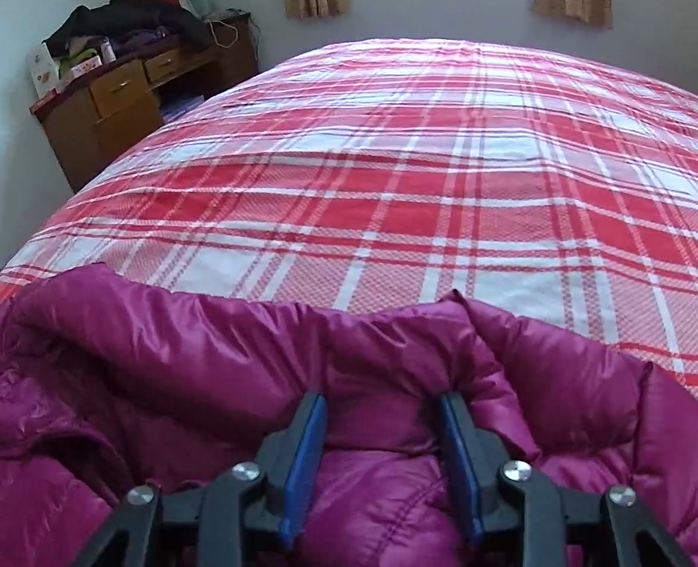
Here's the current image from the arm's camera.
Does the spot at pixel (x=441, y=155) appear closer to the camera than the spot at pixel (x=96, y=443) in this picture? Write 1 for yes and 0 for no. 0
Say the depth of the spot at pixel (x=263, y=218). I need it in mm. ~240 mm
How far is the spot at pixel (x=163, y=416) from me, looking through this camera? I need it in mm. ~123 mm
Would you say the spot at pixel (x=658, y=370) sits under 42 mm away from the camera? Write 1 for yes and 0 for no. 0
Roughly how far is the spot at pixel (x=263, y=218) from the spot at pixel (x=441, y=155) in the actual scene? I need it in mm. ~140 mm
